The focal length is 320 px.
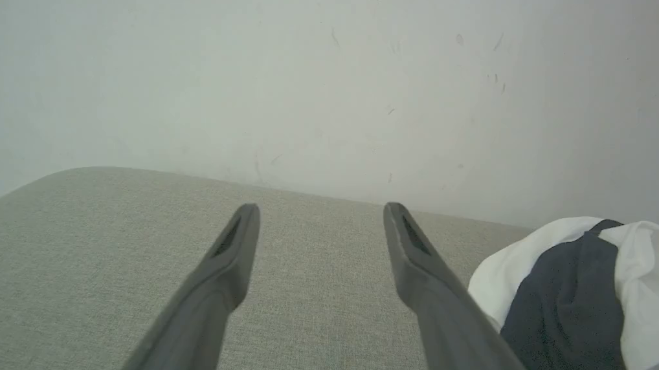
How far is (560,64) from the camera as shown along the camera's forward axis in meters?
0.508

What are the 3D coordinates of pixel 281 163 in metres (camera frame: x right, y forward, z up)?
(-0.095, 0.632, 0.042)

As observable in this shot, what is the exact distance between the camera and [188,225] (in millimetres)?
365

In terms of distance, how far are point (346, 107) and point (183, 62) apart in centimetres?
29.7

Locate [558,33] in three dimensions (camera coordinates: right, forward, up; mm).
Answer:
(367, 485, 242)

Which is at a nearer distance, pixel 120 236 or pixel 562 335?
pixel 562 335

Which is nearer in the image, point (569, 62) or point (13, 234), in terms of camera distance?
point (13, 234)

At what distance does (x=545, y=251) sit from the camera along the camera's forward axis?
253 mm

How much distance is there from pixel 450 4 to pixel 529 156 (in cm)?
31.6

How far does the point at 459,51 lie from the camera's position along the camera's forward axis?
0.509 metres

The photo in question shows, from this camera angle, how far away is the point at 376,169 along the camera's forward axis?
2.045ft

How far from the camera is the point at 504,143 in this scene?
22.88 inches

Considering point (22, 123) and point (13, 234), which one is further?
point (22, 123)

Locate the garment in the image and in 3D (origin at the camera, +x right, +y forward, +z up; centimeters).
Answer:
[621,304], at (17.8, 19.0, -7.4)

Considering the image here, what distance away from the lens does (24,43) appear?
21.61 inches

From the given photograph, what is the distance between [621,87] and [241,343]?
69.2 centimetres

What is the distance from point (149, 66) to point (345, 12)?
0.360 metres

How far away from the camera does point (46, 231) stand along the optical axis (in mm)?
327
